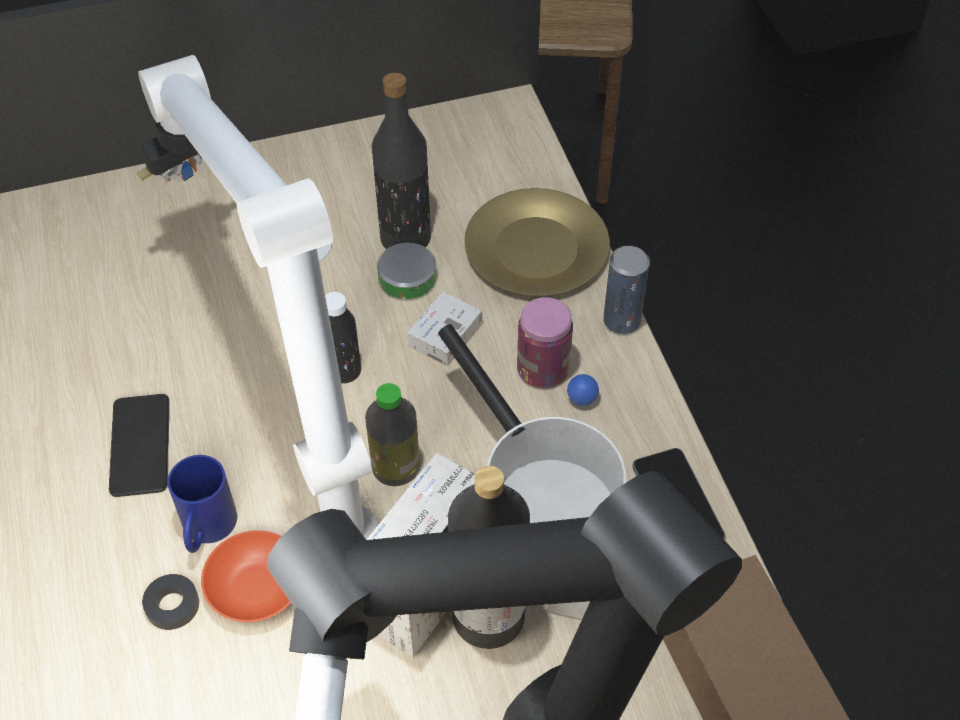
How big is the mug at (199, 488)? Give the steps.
Actual span ≈ 11.5 cm
Opposite edges: (190, 456), (214, 542)
Span in the image = √((214 − 190)² + (542 − 456)²) = 89 px
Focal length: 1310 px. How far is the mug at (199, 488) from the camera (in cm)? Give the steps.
Depth = focal length × actual span / span in the image = 1310 × 11.5 / 89 = 169.3 cm
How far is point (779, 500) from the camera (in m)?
2.564
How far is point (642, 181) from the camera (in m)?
3.091
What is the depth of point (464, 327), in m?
1.807
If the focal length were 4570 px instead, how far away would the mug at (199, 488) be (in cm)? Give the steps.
Depth = focal length × actual span / span in the image = 4570 × 11.5 / 89 = 590.5 cm
